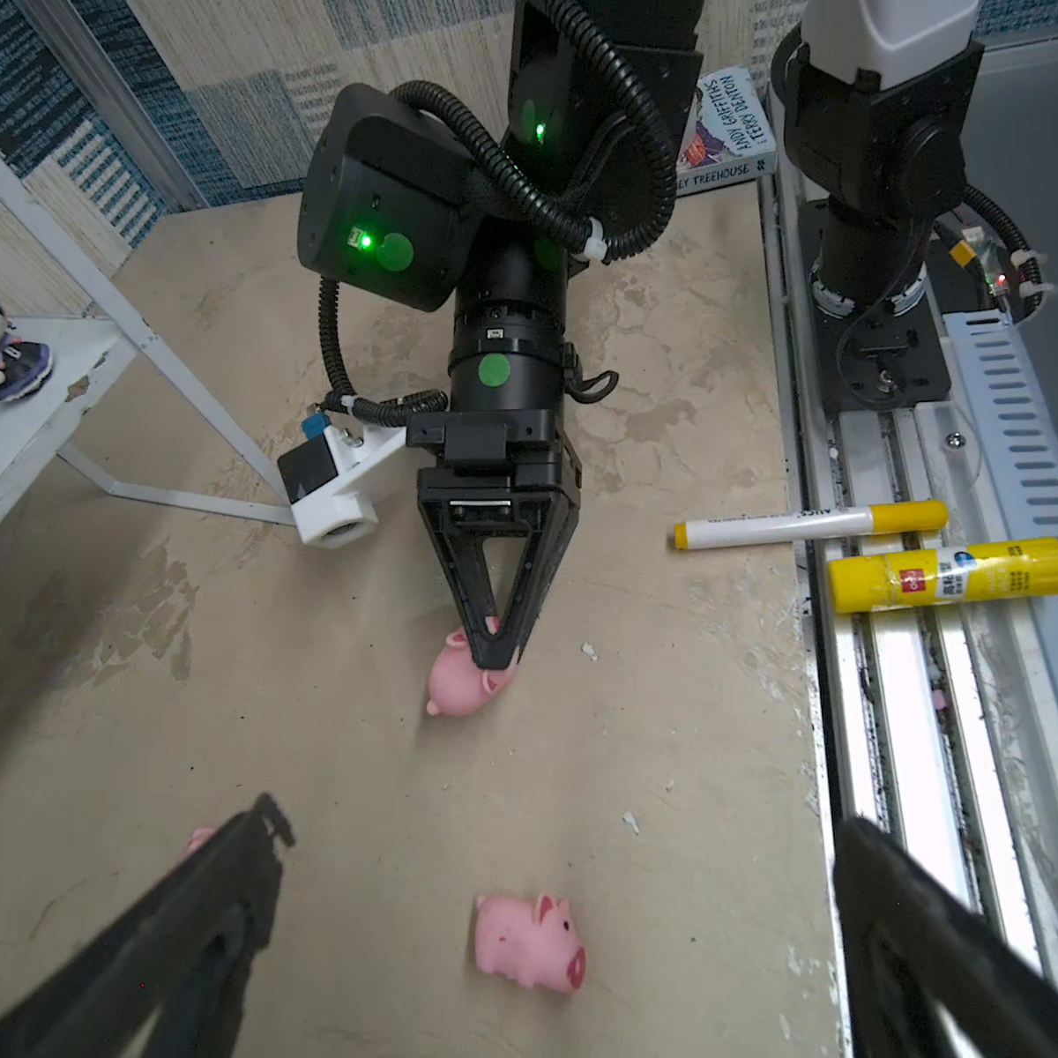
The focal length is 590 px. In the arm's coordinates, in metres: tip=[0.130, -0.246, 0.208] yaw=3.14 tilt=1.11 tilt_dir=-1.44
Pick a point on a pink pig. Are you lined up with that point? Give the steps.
Pink pig: pixel (527, 938)
Where the gripper would land if lowered straight down: (670, 924)
Offset right in the image ≈ -0.053 m
Offset up in the image ≈ -0.004 m
Image right, in the arm's axes = (cos(yaw), sin(yaw)) = (cos(3.14), sin(3.14)) = (-1.000, 0.002)
Image up, in the arm's axes = (-sin(yaw), cos(yaw)) = (-0.002, -1.000)
Move = offset right × image right + offset up × image up = -0.053 × (-1.000, 0.002) + (-0.004) × (-0.002, -1.000) = (0.053, 0.004) m
Goal = tip + move = (0.130, -0.246) + (0.053, 0.004) = (0.183, -0.242) m
Distance to move = √(0.053² + 0.004²) = 0.053 m
Lined up (within 0.02 m)? 0.053 ≥ 0.02, so no
